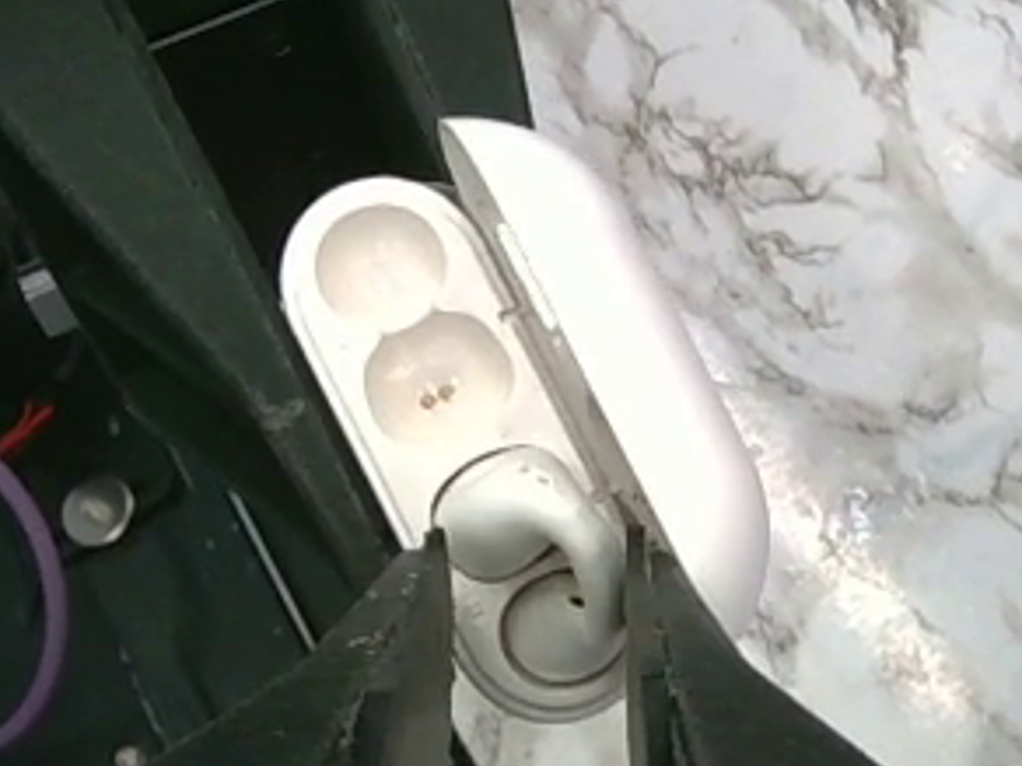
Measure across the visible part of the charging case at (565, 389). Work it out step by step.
True span ≈ 4.0 cm
Edge pixels: (372, 488), (684, 329)
Span in the image = √((684 − 372)² + (488 − 329)²) = 350 px
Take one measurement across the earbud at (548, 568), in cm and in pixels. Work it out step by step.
True span ≈ 2.7 cm
Edge pixels: (487, 454), (602, 667)
Span in the image = √((602 − 487)² + (667 − 454)²) = 242 px
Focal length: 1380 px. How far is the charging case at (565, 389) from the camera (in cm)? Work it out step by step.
Depth = focal length × true span / span in the image = 1380 × 4.0 / 350 = 15.8 cm
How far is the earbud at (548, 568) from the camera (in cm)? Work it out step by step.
Depth = focal length × true span / span in the image = 1380 × 2.7 / 242 = 15.4 cm
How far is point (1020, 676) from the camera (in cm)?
45.9
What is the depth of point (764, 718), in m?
0.10
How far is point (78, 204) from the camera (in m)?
0.15
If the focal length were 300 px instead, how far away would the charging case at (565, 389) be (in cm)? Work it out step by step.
Depth = focal length × true span / span in the image = 300 × 4.0 / 350 = 3.4 cm
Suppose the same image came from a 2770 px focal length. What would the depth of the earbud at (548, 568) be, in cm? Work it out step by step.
Depth = focal length × true span / span in the image = 2770 × 2.7 / 242 = 30.9 cm
